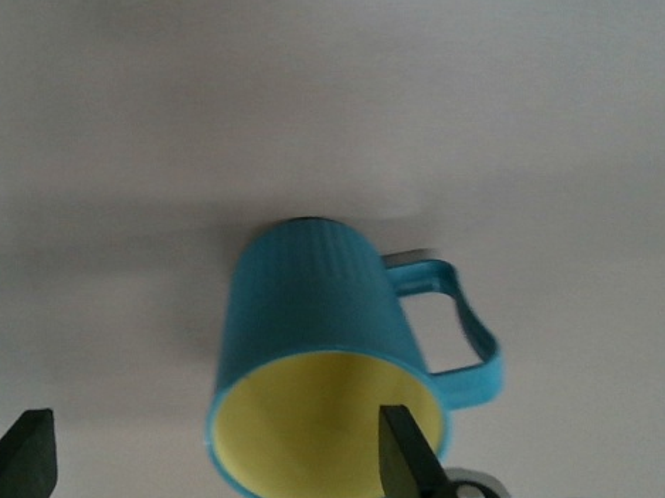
Input: Slicing the image top to bottom at a point between the cup and the handle, would the handle be in the right or left half?
Output: Right
Input: Which half, top or bottom, does the handle occupy after the frame is given a three-quarter turn clockwise?
Output: Top
